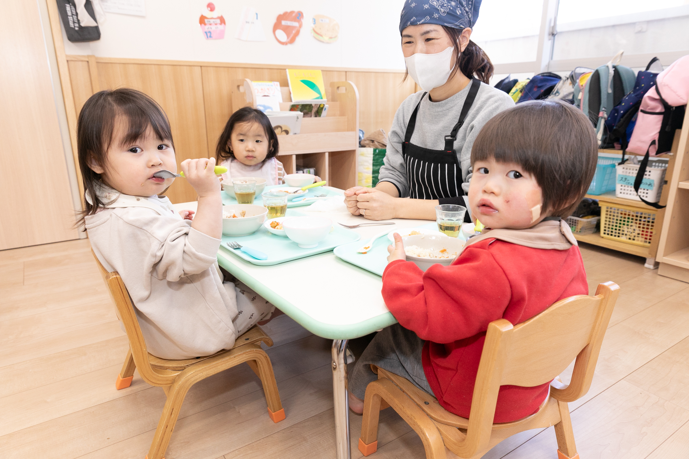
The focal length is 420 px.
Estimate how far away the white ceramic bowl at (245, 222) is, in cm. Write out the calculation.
Edge pixels: (222, 217), (266, 217)
Real size ≈ 11.1 cm
Size in the image = 266 − 222 = 44 px
Depth = focal length × real size / size in the image = 420 × 11.1 / 44 = 106.0 cm
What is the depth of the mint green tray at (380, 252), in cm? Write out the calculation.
Edge pixels: (334, 254), (436, 225)
Real size ≈ 23.5 cm
Size in the image = √((436 − 334)² + (254 − 225)²) = 106 px
Depth = focal length × real size / size in the image = 420 × 23.5 / 106 = 93.1 cm
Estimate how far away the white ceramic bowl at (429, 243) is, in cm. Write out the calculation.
Edge pixels: (404, 248), (465, 243)
Real size ≈ 13.2 cm
Size in the image = √((465 − 404)² + (248 − 243)²) = 61 px
Depth = focal length × real size / size in the image = 420 × 13.2 / 61 = 90.9 cm
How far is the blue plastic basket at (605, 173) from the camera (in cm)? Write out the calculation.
Edge pixels: (605, 156), (598, 195)
Real size ≈ 24.1 cm
Size in the image = √((605 − 598)² + (195 − 156)²) = 40 px
Depth = focal length × real size / size in the image = 420 × 24.1 / 40 = 253.1 cm
